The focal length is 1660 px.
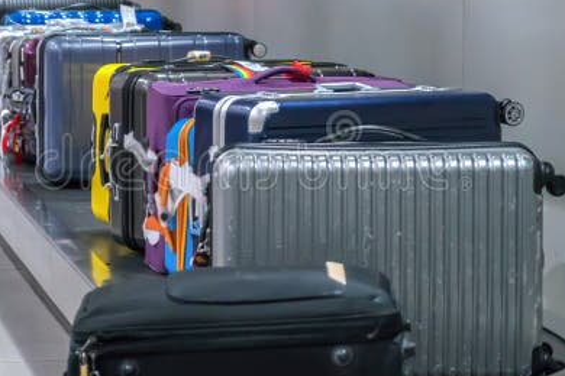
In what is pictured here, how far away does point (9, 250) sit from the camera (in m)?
7.87

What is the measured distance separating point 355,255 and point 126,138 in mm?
1722

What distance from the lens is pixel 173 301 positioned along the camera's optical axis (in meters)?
3.42

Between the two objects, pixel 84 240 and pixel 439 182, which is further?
pixel 84 240

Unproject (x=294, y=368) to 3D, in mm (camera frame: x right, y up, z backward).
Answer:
(25, -371, -3423)

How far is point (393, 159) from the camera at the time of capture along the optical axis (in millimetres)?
3993

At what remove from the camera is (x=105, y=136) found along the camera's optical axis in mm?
6077

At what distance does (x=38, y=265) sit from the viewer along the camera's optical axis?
6.40m

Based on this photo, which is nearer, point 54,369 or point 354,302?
point 354,302

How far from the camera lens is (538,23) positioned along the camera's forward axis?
596 cm

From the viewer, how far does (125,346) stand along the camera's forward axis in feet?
11.0

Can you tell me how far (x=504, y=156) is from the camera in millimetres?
4003

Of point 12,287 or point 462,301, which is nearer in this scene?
point 462,301

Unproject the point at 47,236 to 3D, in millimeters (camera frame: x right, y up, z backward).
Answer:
(-874, -180, -6140)

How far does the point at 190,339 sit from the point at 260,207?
64 centimetres

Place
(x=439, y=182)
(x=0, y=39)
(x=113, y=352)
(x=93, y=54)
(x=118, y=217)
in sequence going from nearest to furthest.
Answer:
1. (x=113, y=352)
2. (x=439, y=182)
3. (x=118, y=217)
4. (x=93, y=54)
5. (x=0, y=39)

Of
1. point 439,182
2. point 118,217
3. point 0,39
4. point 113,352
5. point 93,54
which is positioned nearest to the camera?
point 113,352

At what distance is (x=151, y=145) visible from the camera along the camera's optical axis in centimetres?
526

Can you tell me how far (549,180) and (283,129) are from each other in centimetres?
80

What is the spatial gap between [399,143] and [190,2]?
22.6ft

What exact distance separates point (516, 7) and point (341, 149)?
2.28m

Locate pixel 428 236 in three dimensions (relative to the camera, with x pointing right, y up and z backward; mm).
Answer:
(350, -117, -3995)

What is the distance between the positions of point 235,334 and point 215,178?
683 mm
